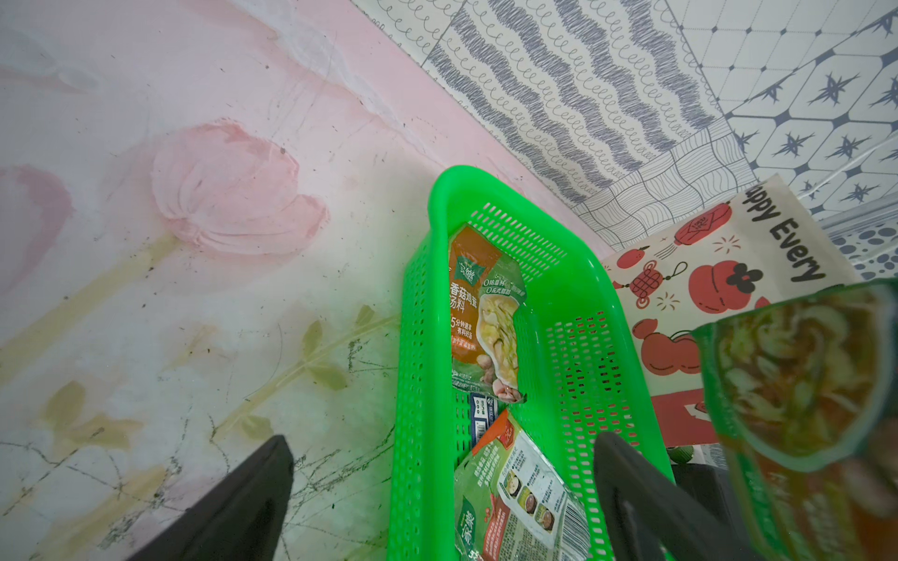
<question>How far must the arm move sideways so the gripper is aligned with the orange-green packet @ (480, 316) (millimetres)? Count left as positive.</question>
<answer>-37</answer>
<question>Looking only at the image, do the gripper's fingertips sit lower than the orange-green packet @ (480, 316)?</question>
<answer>yes</answer>
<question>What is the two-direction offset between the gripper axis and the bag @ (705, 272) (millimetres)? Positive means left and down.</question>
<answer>(-266, 55)</answer>
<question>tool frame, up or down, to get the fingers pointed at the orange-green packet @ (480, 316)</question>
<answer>down</answer>
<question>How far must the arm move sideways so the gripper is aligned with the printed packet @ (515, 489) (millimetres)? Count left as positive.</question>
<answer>-63</answer>
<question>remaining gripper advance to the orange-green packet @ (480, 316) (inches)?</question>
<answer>7.7</answer>
